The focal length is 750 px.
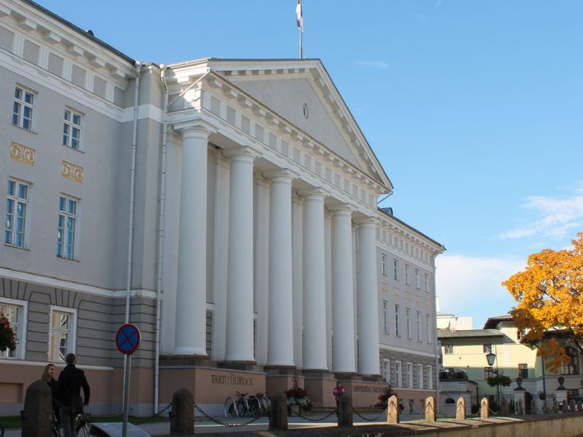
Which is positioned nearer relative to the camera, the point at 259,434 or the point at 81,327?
the point at 259,434

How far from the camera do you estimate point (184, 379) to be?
86.8 ft

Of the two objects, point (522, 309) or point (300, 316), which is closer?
point (300, 316)

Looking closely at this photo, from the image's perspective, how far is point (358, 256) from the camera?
42.7 meters

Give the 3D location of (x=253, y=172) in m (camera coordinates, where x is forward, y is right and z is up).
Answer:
(33.44, -1.70, 2.04)

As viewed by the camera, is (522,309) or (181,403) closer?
(181,403)

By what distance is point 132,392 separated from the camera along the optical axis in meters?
25.8

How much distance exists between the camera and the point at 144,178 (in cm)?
2798

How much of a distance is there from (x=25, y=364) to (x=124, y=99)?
35.8ft

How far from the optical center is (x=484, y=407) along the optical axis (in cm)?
2447

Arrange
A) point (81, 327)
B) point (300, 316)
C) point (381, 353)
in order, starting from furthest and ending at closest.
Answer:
1. point (381, 353)
2. point (300, 316)
3. point (81, 327)

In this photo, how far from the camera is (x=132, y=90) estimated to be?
29043 mm

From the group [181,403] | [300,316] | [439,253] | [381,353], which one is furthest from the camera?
[439,253]

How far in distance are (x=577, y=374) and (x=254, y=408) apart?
52797mm

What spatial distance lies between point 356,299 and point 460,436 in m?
22.3

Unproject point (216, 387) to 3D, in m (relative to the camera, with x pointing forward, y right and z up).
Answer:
(27.42, -2.76, -6.19)

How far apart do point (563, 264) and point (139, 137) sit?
3515cm

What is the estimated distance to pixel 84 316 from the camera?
2597cm

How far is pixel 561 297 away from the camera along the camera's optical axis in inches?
2045

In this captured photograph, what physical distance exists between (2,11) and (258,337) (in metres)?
17.2

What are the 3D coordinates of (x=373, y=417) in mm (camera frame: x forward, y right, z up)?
(33724, 3687, -8972)

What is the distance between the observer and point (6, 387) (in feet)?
74.7

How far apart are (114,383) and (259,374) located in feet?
20.1
